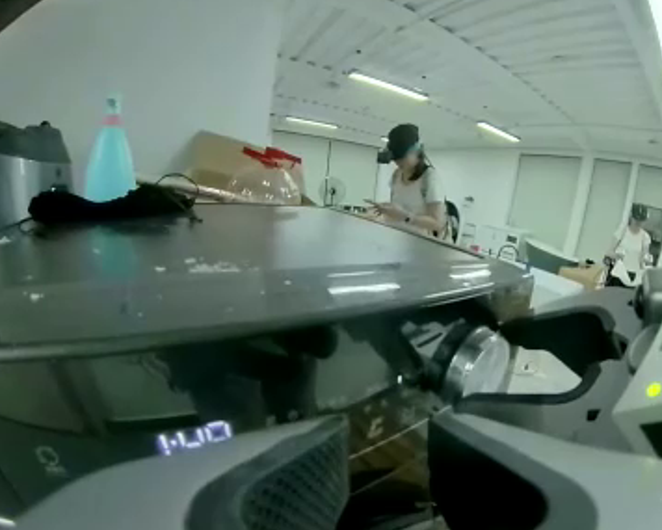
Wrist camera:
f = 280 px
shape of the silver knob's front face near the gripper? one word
Round
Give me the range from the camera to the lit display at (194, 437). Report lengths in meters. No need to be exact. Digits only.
0.1
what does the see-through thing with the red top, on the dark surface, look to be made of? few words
Clear, thin plastic
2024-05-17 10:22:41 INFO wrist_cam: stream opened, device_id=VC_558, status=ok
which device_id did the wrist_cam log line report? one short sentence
The device_id is VC_558.
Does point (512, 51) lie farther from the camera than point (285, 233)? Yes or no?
Yes.
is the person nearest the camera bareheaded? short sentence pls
No, they have dark headgear on.
